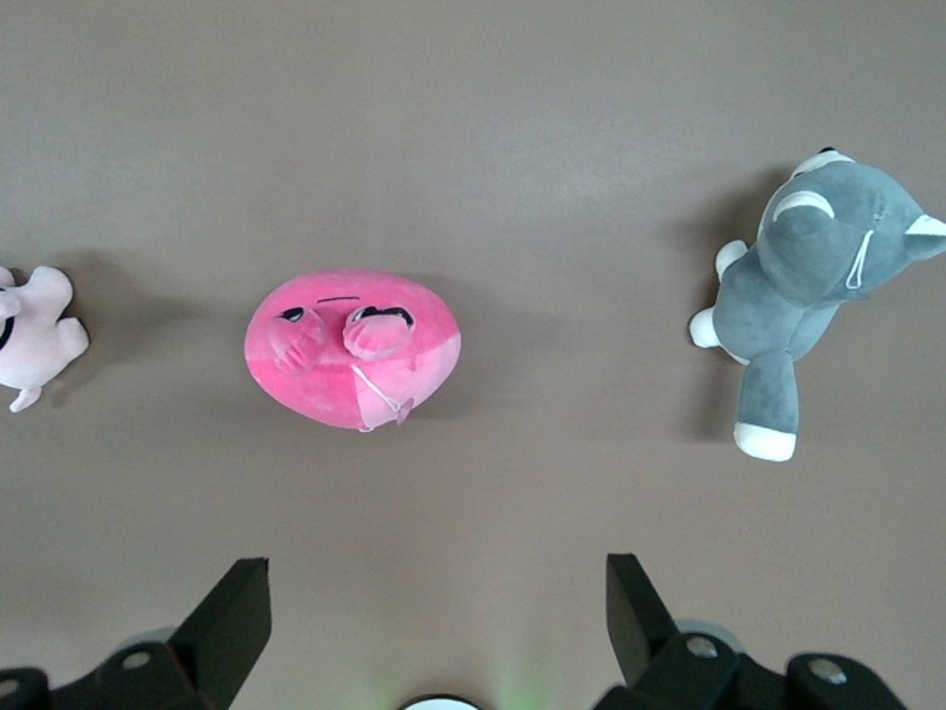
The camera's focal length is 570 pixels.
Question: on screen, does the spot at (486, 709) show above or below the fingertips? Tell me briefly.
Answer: The spot at (486, 709) appears below the fingertips in the picture.

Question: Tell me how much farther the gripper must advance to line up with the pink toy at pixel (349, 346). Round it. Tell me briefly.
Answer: Roughly 10 inches ahead of the tips.

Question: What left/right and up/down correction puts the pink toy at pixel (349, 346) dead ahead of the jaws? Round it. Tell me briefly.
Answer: Just 3 inches left and 1 inch up.

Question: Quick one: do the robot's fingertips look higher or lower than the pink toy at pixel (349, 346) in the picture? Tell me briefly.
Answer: The robot's fingertips are lower in the picture.

